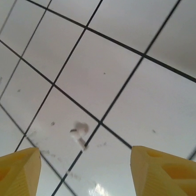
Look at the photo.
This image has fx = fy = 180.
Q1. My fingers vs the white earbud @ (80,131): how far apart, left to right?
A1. 0.3 centimeters to the left

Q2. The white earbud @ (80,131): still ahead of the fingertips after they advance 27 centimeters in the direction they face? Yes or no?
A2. no

